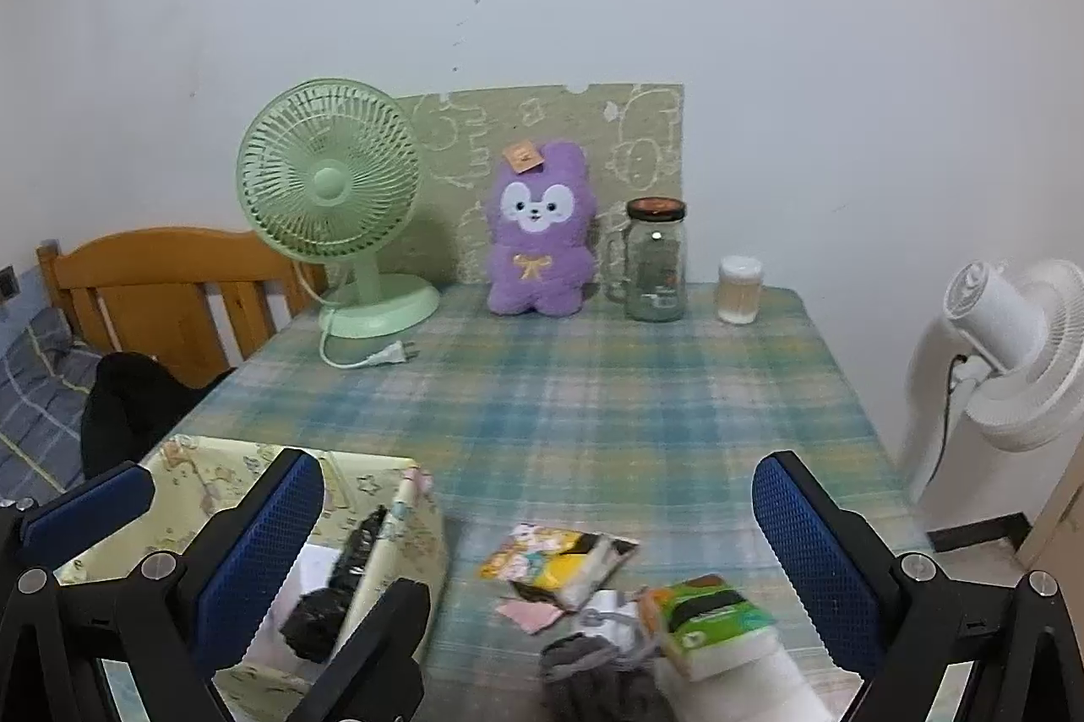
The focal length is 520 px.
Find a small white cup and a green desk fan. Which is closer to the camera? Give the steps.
Small white cup: pixel (739, 292), depth ≈ 59.4 cm
Green desk fan: pixel (334, 198), depth ≈ 52.2 cm
Depths: 52.2 < 59.4
Answer: green desk fan
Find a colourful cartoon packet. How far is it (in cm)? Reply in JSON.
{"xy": [554, 558], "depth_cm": 27.4}
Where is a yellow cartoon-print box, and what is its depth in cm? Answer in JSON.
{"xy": [415, 535], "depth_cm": 25.9}
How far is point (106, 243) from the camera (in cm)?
83.9
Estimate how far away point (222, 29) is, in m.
0.649
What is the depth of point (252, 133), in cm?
48.2
